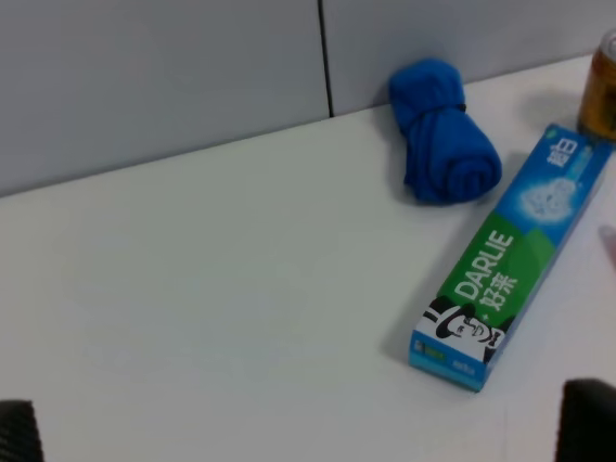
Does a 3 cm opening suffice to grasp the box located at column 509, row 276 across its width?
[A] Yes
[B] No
[B] No
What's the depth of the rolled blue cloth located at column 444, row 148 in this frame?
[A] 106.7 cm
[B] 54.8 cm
[B] 54.8 cm
